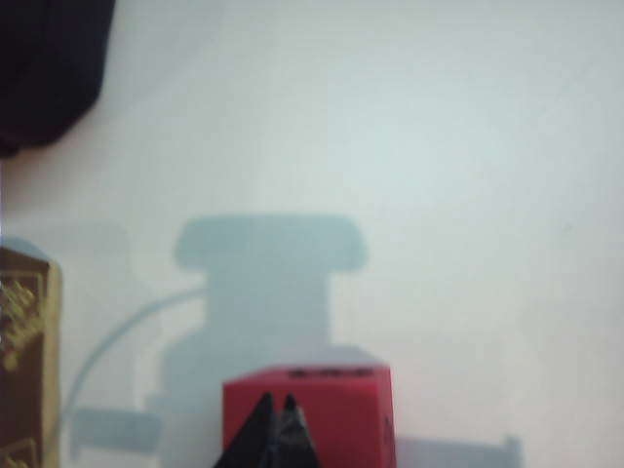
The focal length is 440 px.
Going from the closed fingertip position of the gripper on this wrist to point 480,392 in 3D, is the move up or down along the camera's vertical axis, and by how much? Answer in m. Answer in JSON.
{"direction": "down", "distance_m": 0.022}

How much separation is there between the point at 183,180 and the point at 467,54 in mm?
145

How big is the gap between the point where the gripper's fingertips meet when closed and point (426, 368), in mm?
98

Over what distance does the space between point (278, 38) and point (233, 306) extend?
13.4cm

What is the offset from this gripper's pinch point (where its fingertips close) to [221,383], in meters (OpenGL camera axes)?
(-0.034, -0.028, -0.101)

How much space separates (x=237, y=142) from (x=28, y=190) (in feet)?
0.403

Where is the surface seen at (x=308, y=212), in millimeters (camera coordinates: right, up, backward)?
(-5, 11, -201)

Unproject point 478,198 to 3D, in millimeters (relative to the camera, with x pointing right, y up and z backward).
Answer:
(66, 15, -184)

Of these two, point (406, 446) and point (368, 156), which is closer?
point (406, 446)

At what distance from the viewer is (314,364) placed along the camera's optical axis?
0.187 m

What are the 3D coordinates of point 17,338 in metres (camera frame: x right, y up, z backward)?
(-0.138, -0.047, -0.202)

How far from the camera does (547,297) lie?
0.561 feet

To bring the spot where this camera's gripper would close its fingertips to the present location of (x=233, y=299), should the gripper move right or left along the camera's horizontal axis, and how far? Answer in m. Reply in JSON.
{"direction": "left", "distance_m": 0.030}

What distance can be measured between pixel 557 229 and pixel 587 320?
0.117ft

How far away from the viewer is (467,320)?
0.579 ft

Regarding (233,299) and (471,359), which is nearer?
(471,359)

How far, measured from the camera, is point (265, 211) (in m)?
0.206

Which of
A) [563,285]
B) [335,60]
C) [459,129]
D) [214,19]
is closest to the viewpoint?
[563,285]

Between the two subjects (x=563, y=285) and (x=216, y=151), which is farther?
(x=216, y=151)

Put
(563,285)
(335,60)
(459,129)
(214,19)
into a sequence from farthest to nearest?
(214,19) > (335,60) > (459,129) > (563,285)

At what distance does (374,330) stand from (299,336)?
33mm

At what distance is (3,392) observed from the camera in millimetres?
191

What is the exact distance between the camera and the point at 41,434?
0.205 metres

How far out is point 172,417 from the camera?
0.198m

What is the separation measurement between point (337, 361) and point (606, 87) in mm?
157

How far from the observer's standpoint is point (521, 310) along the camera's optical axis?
0.172 meters

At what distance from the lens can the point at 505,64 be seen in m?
0.192
